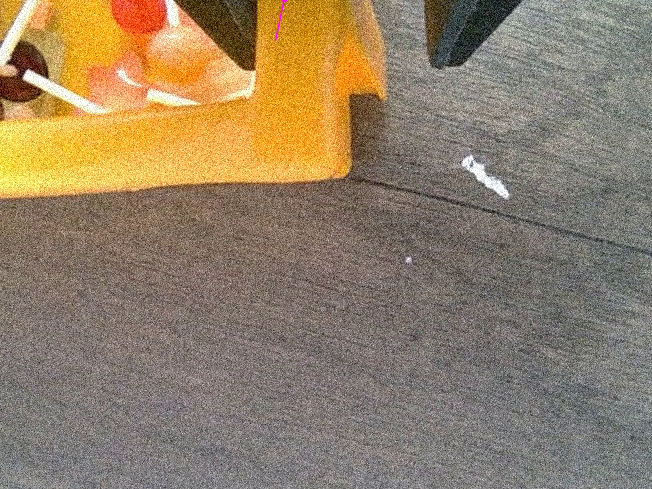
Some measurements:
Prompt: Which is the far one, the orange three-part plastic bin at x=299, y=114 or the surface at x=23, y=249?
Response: surface at x=23, y=249

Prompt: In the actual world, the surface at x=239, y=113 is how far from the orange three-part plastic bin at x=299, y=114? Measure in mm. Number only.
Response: 8

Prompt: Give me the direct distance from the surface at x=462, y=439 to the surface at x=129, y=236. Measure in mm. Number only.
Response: 106

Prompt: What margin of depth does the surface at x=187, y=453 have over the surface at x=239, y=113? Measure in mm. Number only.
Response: 85

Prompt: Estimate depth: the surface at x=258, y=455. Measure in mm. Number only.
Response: 153

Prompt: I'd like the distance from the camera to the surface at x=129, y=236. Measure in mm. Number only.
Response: 159

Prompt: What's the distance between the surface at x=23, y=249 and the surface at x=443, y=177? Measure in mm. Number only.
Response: 122

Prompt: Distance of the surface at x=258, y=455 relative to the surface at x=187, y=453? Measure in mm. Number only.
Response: 20

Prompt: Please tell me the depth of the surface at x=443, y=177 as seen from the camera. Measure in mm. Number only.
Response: 142

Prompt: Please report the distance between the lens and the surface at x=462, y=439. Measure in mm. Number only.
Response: 143

